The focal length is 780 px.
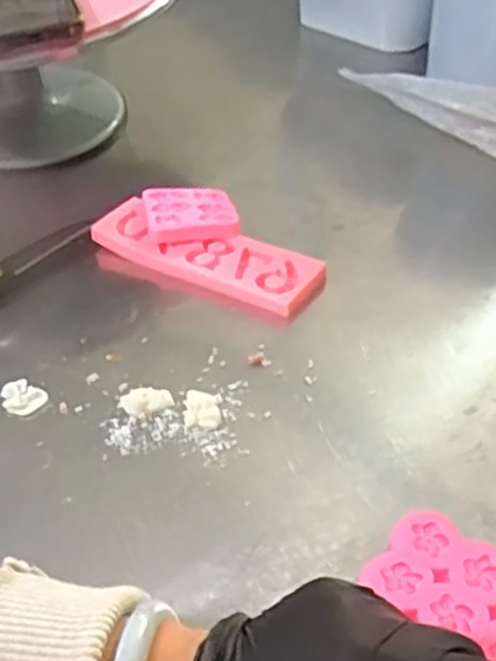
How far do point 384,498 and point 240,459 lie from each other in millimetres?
85

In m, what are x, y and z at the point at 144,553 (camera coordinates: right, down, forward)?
(-0.055, 0.119, 0.399)

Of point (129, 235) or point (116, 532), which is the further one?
point (129, 235)

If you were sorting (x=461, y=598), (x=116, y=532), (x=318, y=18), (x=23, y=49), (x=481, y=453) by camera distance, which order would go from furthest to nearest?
(x=318, y=18) → (x=23, y=49) → (x=481, y=453) → (x=116, y=532) → (x=461, y=598)

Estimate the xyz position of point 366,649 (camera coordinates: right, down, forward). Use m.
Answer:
(0.039, 0.105, 0.245)

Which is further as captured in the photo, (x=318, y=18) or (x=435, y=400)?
(x=318, y=18)

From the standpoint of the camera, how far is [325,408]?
1.544 feet

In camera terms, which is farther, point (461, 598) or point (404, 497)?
point (404, 497)

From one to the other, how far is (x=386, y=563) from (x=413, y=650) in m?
0.135

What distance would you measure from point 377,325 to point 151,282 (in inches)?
6.71

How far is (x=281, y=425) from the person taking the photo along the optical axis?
1.519 feet

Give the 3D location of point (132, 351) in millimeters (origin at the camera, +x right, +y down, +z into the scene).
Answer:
(-76, 16, 511)

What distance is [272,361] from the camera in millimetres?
498

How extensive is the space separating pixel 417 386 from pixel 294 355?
0.259ft

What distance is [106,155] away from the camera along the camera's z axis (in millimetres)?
730

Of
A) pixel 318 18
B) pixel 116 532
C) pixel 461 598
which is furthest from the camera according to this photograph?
pixel 318 18

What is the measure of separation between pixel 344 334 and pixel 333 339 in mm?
10

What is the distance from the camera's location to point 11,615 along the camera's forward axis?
0.298 metres

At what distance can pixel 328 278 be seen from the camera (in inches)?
21.96

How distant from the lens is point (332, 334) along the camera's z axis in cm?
51.6

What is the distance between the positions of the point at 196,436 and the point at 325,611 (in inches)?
7.75

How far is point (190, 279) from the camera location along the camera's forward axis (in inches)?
22.35

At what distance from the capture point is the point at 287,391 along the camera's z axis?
0.481 meters
